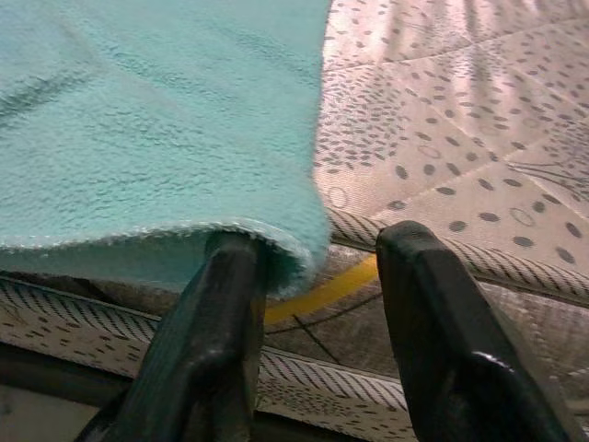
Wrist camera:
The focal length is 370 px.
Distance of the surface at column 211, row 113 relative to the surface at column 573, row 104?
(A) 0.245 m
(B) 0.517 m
(A)
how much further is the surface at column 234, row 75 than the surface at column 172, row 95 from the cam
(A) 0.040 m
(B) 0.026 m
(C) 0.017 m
(A)
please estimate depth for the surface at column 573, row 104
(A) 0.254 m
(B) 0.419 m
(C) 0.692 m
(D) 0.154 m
(A)
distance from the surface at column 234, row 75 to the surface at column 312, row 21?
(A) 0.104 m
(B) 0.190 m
(A)
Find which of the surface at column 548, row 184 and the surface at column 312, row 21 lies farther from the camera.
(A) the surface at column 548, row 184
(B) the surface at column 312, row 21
(B)
